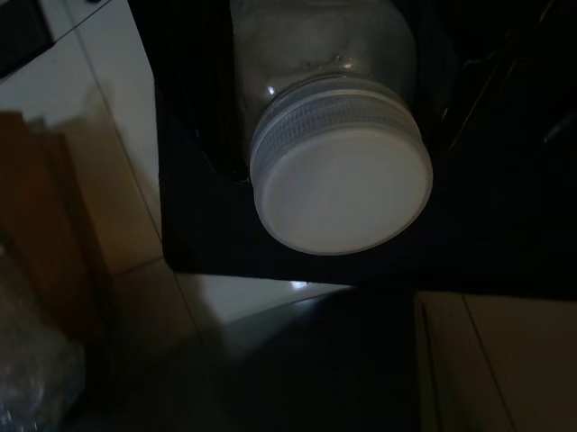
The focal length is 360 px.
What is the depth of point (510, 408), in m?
0.698
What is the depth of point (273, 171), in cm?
6.4
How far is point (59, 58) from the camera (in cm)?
88.6
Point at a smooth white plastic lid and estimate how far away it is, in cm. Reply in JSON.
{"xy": [341, 171], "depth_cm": 6.4}
